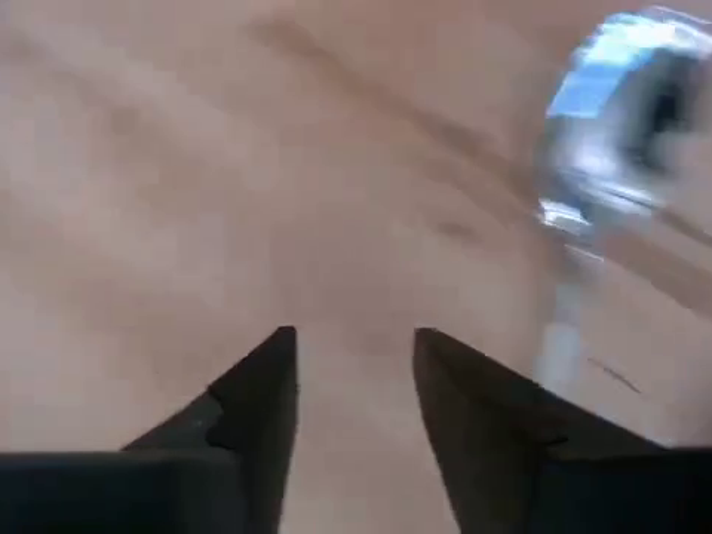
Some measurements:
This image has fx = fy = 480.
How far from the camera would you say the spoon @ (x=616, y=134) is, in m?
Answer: approximately 0.150m
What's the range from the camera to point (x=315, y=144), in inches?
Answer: approximately 6.3in
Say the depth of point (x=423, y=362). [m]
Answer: approximately 0.101m
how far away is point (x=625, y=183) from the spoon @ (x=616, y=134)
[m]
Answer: approximately 0.017m
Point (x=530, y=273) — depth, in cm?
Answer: approximately 16.5cm
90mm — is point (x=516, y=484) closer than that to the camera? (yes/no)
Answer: yes
